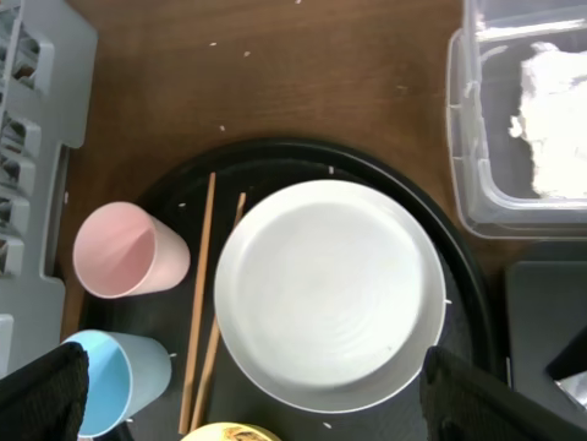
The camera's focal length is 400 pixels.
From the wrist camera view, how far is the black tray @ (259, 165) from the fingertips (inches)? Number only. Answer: 12.0
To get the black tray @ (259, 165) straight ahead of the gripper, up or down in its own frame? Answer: down
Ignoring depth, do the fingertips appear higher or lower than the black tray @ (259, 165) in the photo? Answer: lower
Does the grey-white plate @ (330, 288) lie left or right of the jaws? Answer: right
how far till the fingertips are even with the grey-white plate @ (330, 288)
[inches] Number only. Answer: 8.4
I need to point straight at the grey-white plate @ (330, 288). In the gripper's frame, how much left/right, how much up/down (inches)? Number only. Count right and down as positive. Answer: 2.6, 4.9
